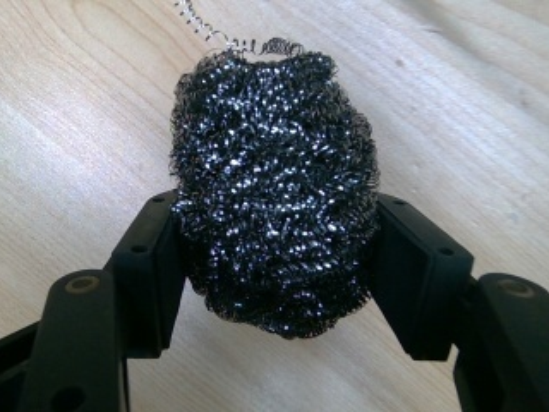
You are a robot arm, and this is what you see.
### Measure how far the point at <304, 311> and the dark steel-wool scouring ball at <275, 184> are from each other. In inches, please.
about 1.0 inches

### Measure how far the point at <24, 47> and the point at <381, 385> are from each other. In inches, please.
about 7.5 inches

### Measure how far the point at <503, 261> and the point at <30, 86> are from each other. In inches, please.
about 7.6 inches

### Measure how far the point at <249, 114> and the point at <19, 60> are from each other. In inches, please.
about 4.7 inches

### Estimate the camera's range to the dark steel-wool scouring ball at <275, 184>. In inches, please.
about 2.7 inches

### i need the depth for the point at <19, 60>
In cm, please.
about 13.4 centimeters

